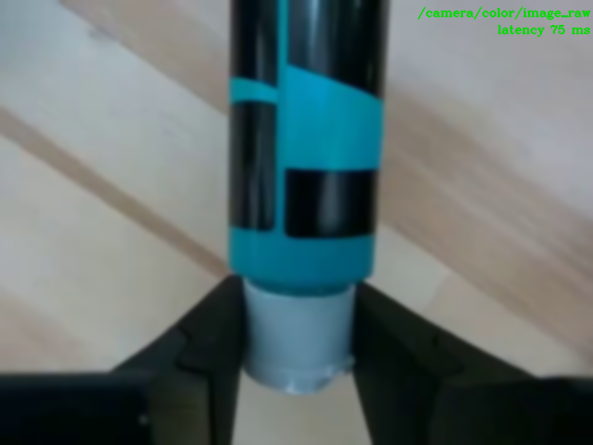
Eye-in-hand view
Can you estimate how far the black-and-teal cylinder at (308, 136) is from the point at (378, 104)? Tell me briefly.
They're about 0.018 meters apart.

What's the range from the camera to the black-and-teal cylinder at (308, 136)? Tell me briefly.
Close to 0.079 meters.

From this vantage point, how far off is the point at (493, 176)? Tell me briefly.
The camera is 0.131 meters from the point at (493, 176).

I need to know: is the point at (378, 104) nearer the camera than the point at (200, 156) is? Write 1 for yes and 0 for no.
1

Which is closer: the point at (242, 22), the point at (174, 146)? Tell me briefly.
The point at (242, 22) sits closer.

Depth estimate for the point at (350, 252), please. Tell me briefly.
Roughly 0.085 meters.

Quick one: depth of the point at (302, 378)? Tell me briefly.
It's roughly 0.086 meters from the lens.

